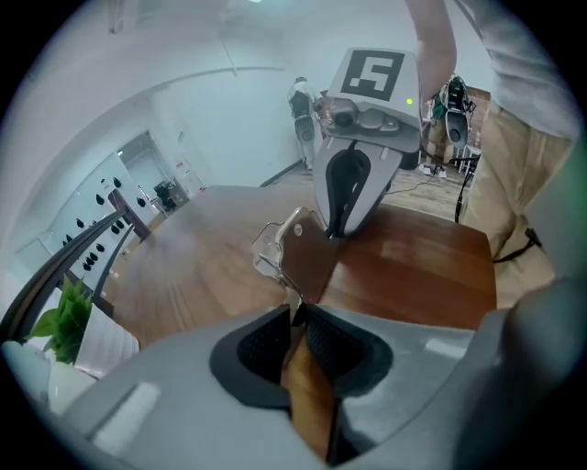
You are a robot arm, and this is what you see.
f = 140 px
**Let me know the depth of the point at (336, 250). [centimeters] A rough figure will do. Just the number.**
15

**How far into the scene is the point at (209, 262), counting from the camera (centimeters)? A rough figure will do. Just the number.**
21

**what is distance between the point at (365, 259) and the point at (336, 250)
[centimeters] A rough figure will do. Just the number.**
3

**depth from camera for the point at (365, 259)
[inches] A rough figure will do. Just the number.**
6

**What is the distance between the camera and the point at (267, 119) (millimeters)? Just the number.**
2019

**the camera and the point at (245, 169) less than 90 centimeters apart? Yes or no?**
No.

